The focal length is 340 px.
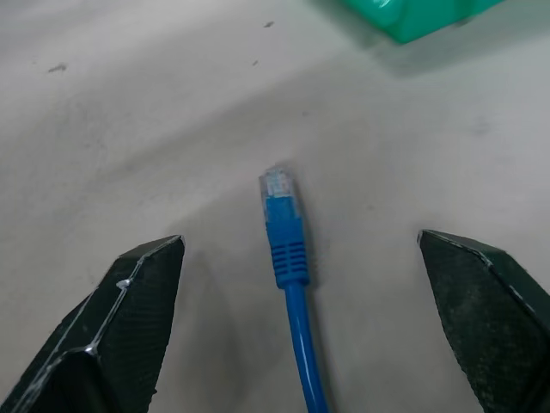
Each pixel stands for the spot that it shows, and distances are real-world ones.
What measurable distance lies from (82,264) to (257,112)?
3.54 inches

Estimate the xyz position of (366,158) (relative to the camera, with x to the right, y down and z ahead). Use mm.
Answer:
(36, -18, 126)

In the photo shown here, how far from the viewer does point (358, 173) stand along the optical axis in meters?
0.123

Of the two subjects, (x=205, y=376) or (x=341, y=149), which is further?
(x=341, y=149)

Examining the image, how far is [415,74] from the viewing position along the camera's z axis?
148 mm

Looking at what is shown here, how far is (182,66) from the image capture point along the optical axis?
17.0 centimetres

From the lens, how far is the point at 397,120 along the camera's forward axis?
13.5 cm

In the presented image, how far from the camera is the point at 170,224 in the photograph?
0.394 feet

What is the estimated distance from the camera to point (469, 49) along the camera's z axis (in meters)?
0.153

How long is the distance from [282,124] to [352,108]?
0.099 feet

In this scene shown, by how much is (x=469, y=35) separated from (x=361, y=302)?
141 mm

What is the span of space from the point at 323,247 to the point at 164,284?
0.167ft

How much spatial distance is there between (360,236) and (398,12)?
9.6 cm

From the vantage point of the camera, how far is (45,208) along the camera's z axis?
130mm

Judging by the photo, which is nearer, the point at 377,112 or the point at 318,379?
the point at 318,379

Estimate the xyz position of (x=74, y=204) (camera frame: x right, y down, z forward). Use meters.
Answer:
(-0.076, -0.001, 0.130)

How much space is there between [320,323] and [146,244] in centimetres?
5.3

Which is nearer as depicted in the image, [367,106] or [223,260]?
[223,260]

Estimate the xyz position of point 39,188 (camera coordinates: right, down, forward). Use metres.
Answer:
(-0.094, -0.007, 0.136)

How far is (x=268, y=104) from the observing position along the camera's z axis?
148 millimetres

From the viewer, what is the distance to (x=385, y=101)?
0.141m

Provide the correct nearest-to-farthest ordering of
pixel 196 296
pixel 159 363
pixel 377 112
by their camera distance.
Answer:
pixel 159 363, pixel 196 296, pixel 377 112

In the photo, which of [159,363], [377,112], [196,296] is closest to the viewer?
[159,363]
